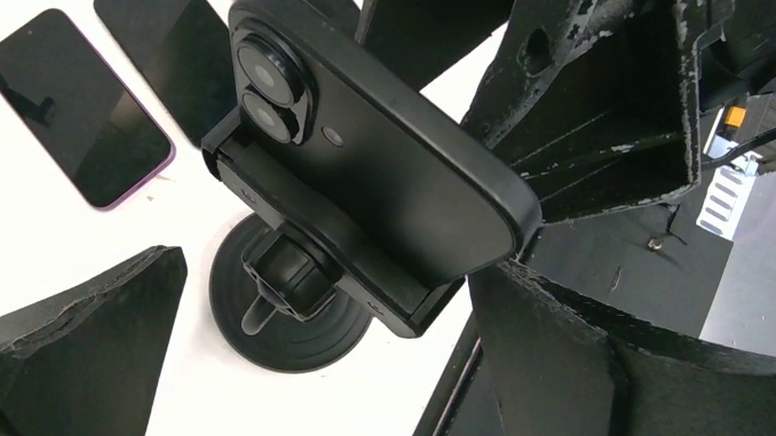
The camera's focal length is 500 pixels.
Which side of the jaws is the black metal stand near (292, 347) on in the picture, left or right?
Left
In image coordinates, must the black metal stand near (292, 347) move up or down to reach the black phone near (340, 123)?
Up
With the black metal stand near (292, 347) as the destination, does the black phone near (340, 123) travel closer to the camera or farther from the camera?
Farther
